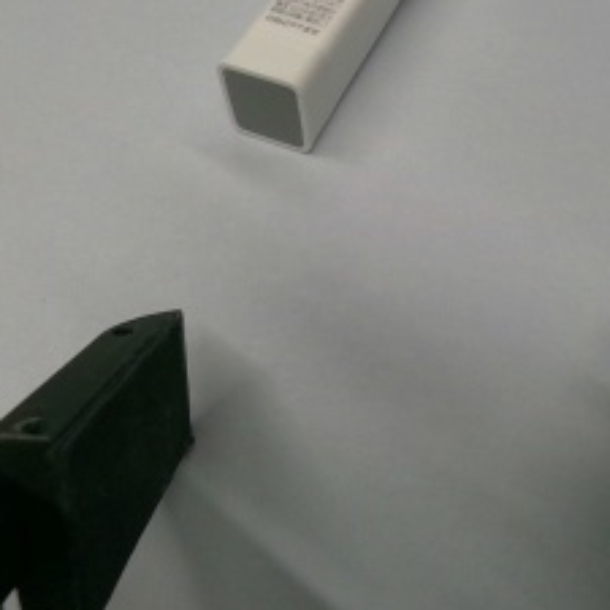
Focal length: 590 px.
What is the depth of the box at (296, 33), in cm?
12.4
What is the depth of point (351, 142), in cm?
13.2
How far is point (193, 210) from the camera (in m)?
0.124
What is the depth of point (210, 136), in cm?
13.4
